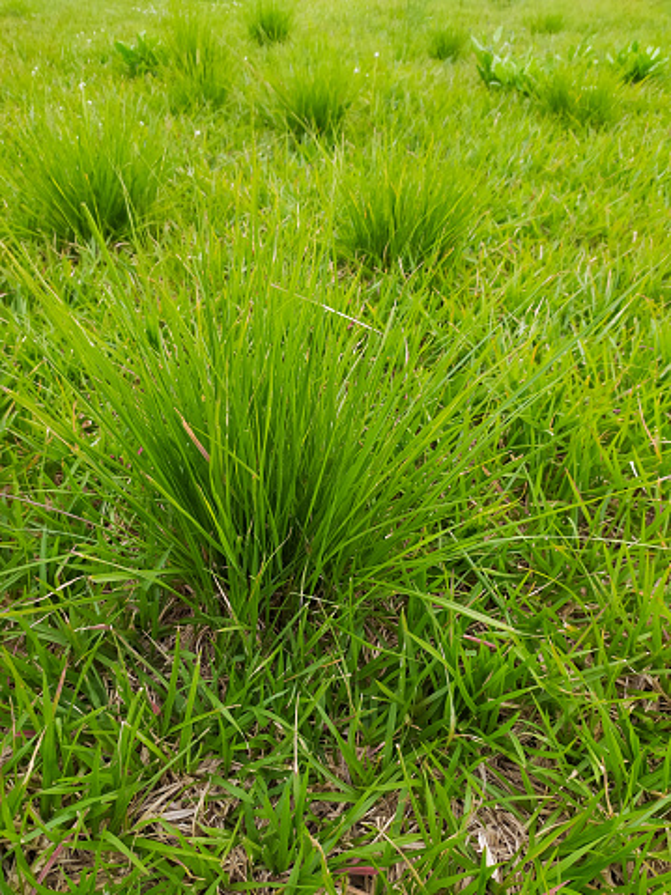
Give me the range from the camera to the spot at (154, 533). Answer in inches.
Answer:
33.3
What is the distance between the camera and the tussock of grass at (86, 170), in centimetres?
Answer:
136.4
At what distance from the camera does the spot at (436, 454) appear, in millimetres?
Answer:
840
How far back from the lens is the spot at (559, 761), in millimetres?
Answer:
789
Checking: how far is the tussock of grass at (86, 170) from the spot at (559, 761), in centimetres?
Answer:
128.3
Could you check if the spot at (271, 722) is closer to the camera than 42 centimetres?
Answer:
no
